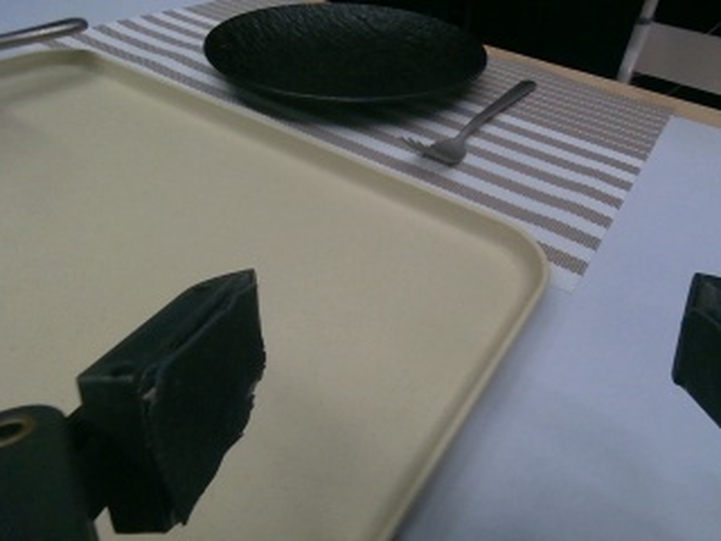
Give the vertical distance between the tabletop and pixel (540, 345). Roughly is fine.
Pixel (540, 345) is 0 millimeters above the tabletop.
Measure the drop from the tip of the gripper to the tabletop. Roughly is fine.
To bring its tips level with the tabletop, the hand must descend 71 millimeters.
